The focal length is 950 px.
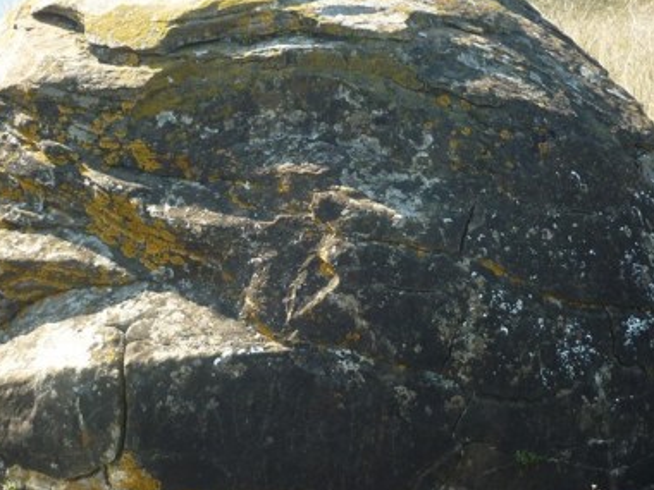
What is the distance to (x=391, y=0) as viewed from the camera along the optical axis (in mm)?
3114

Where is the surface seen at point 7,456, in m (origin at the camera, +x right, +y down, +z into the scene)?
(-0.92, 0.61, 2.70)

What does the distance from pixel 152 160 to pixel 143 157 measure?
3 cm

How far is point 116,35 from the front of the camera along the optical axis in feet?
9.91

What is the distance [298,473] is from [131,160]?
106 centimetres

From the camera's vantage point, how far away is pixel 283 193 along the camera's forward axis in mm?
2745

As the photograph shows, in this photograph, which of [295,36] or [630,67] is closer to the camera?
[295,36]

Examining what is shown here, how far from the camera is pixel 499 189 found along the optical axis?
281 centimetres

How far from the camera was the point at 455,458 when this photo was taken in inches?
103

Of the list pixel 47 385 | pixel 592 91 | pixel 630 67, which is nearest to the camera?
pixel 47 385

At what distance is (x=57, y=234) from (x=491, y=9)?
1.63 meters

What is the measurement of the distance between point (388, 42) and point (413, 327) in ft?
3.03

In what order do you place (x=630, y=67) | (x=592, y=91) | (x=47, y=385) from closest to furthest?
1. (x=47, y=385)
2. (x=592, y=91)
3. (x=630, y=67)

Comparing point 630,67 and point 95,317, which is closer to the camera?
point 95,317

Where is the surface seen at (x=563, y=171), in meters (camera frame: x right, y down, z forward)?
(0.72, -0.22, 2.92)

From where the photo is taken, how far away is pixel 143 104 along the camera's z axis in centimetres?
291

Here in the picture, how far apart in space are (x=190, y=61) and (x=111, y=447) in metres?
1.18

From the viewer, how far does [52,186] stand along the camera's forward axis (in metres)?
2.92

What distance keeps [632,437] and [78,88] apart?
2.00 metres

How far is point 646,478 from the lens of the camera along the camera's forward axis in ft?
9.59

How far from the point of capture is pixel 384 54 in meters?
2.94

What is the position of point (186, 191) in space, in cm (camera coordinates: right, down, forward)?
(-41, -16, 281)

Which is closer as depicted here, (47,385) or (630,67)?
(47,385)
